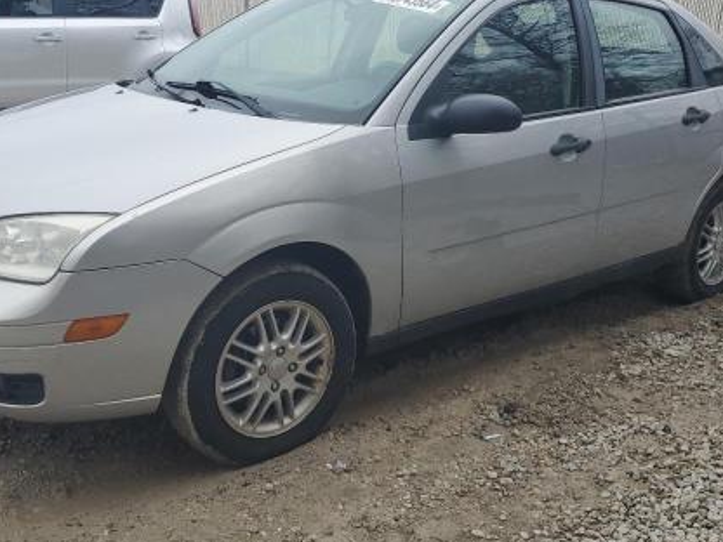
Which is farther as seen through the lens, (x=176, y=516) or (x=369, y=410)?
(x=369, y=410)

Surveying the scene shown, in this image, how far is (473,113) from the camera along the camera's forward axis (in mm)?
3423

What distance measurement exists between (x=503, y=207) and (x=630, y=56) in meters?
1.26

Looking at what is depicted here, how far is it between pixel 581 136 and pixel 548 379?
110 cm

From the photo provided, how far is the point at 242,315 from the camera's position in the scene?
307 centimetres

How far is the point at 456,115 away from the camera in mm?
3439

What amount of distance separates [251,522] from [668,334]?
265 centimetres

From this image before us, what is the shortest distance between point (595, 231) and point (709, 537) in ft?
5.48

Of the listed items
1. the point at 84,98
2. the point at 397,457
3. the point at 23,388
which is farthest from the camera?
the point at 84,98

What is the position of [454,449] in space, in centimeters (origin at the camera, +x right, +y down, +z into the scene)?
(35, 68, 349)

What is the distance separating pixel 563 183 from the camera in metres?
4.02

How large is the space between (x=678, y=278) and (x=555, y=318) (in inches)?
29.5

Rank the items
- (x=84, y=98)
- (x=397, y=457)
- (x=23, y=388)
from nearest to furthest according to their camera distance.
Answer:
1. (x=23, y=388)
2. (x=397, y=457)
3. (x=84, y=98)

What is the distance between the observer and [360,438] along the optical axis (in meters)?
3.53

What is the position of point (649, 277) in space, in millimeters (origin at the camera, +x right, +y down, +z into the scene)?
(1631, 33, 5199)

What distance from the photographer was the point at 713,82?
16.1 ft

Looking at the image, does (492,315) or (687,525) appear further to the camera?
(492,315)

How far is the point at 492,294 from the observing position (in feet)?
12.9

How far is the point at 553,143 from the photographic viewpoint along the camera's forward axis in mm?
3947

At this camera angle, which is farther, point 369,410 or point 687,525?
point 369,410

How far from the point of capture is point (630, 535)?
9.70ft

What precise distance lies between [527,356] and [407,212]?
1261 mm

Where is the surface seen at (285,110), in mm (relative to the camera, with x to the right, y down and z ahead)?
(-296, -629, 3543)
